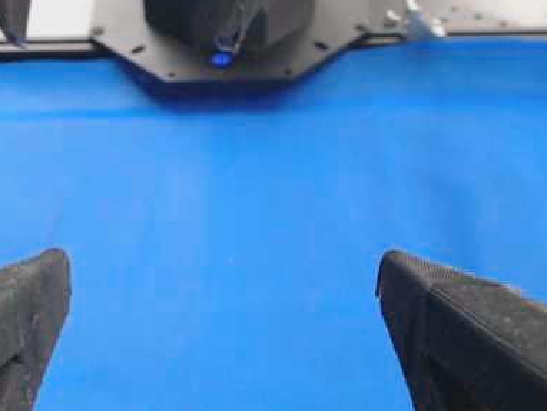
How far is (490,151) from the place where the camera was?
0.59 m

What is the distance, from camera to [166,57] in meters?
0.61

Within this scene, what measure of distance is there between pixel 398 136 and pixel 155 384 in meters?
0.24

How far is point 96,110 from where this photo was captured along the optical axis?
1.995 feet

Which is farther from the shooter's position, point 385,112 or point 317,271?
point 385,112

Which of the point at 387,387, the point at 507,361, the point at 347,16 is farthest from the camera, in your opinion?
the point at 347,16

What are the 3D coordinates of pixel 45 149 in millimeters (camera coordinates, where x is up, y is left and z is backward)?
(36, 147, -581)

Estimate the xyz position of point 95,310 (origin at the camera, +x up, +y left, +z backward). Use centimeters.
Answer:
(-5.7, 9.8, -49.3)

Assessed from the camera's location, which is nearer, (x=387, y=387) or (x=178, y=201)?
(x=387, y=387)

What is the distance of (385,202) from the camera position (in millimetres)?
557

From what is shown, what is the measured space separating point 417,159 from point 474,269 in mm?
93

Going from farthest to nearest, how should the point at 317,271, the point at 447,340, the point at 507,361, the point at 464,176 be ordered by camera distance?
the point at 464,176 > the point at 317,271 > the point at 447,340 > the point at 507,361

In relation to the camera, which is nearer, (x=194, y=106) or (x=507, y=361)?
(x=507, y=361)

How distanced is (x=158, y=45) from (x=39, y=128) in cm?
10.0

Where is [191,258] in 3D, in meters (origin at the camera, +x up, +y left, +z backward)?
(-0.030, 0.047, -0.521)

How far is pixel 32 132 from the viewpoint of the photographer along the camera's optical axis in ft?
1.94

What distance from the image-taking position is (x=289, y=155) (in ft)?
1.92

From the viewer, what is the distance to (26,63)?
0.64m

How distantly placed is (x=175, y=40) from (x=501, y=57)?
0.728ft

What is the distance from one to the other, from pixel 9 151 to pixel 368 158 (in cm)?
23.0

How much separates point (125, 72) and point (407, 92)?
19.3cm

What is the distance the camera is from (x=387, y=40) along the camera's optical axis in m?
0.65

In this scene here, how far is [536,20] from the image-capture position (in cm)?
70.5
